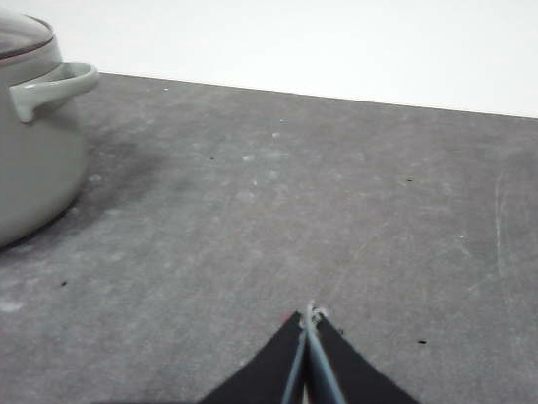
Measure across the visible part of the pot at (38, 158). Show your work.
Physical size ≈ 16.0 cm
Opposite edges: (43, 22), (43, 223)
Size in pixels = 223 - 22 = 201 px
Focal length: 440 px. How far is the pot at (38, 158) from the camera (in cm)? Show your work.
Depth = focal length · physical size / size in pixels = 440 · 16.0 / 201 = 35.0 cm
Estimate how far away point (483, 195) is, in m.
0.47
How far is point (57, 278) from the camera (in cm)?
31.4
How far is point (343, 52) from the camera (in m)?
0.69
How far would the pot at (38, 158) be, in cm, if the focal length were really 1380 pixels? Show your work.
Depth = focal length · physical size / size in pixels = 1380 · 16.0 / 201 = 109.9 cm
